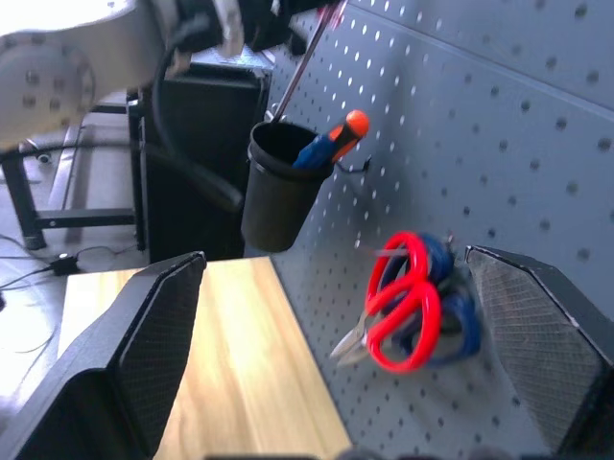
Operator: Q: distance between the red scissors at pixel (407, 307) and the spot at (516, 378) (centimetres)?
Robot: about 15.3cm
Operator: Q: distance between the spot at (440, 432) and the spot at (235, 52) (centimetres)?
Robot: about 30.6cm
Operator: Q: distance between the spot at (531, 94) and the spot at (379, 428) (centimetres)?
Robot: about 31.1cm
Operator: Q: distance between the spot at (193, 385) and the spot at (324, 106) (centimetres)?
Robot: about 34.8cm
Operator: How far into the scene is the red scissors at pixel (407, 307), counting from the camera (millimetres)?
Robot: about 233mm
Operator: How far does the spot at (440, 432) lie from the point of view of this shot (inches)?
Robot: about 11.1in
